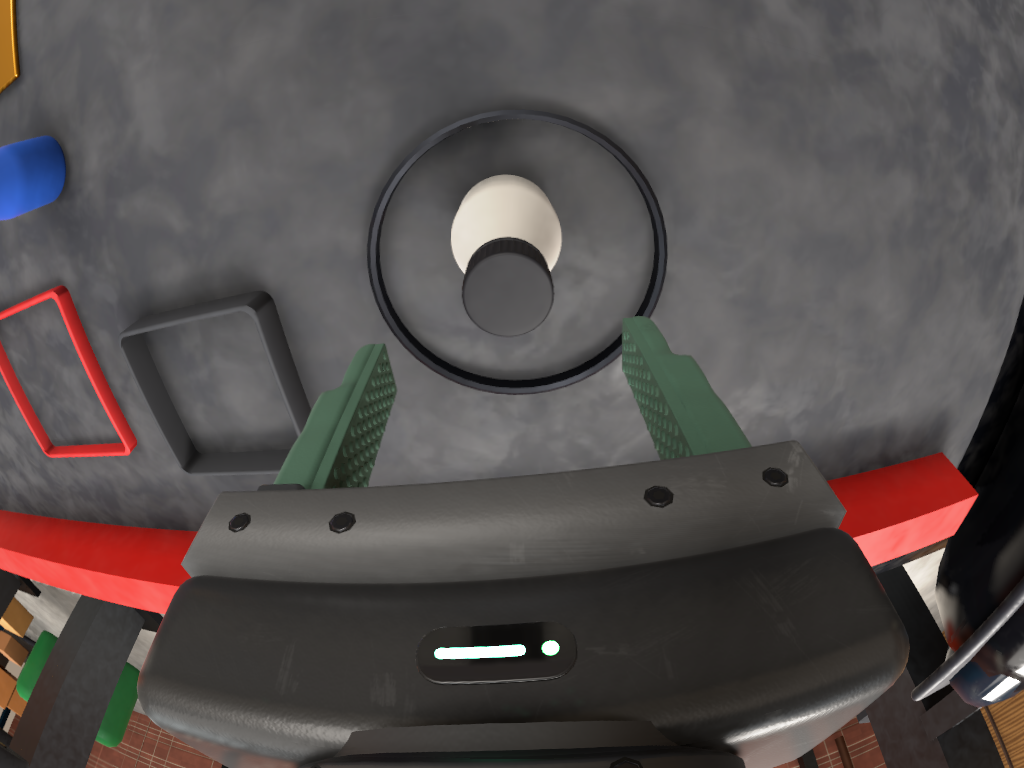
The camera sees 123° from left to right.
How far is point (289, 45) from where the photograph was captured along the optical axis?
194 millimetres

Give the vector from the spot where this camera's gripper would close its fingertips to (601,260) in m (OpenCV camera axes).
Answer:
(0.054, -0.061, 0.103)

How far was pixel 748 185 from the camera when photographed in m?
0.24

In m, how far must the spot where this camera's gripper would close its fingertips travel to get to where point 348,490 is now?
0.09

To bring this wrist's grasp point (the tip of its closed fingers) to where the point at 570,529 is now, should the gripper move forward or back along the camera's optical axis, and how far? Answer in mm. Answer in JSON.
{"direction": "back", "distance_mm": 97}

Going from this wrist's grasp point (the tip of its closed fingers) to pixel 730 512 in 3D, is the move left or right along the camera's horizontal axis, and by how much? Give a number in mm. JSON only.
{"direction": "right", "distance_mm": 35}

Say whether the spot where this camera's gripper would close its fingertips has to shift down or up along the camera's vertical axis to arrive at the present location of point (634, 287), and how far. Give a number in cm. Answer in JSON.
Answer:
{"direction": "up", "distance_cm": 4.8}

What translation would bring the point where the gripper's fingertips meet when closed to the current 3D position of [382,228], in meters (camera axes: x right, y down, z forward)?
(-0.071, -0.078, 0.090)

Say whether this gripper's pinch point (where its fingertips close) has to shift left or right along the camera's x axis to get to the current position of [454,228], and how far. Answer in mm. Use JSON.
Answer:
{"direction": "left", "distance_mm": 24}

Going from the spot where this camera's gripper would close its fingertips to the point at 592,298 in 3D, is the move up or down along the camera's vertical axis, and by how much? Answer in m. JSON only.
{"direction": "up", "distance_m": 0.041}

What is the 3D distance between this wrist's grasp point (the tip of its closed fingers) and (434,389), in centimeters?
15.5

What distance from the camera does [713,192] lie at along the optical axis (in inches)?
9.60

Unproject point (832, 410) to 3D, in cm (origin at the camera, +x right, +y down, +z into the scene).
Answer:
(26.1, 2.2, 32.8)

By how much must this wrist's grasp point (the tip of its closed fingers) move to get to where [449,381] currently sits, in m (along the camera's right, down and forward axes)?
(-0.038, 0.008, 0.144)

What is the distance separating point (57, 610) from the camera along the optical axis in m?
2.37

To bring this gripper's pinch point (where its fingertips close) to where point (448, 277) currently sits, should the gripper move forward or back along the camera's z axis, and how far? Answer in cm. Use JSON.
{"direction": "forward", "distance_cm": 10.7}

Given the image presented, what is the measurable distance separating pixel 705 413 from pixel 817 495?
0.04 meters

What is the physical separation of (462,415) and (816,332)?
258 millimetres

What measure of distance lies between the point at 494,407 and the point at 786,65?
28.7cm

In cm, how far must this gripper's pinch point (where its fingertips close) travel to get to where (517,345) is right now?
13.2
